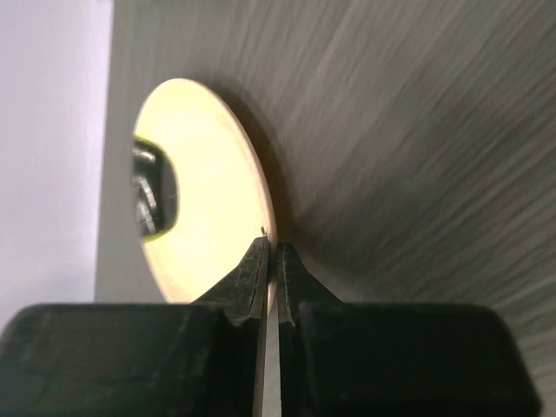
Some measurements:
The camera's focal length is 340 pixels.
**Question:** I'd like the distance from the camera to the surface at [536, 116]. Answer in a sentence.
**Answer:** The depth is 3.1 inches.

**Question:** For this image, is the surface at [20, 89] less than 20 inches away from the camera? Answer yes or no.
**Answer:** Yes.

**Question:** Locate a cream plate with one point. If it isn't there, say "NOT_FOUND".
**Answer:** [208, 174]

